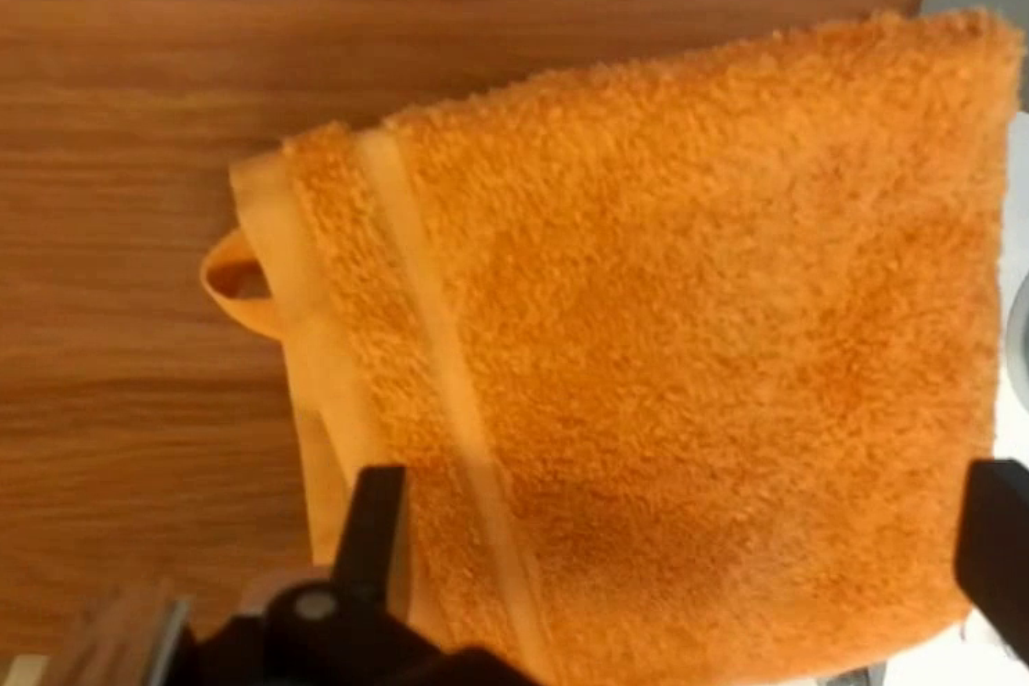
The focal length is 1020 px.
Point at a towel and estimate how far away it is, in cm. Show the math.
Location: (672, 333)
Endpoints: (299, 444), (998, 320)
Size in the image = sqrt((998 - 299)^2 + (444 - 320)^2) = 710 px
Real size ≈ 18.6 cm
Distance from the camera = focal length * real size / size in the image = 1020 * 18.6 / 710 = 26.7 cm
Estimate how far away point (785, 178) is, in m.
0.237
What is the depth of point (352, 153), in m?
0.226
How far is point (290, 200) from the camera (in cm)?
22.8
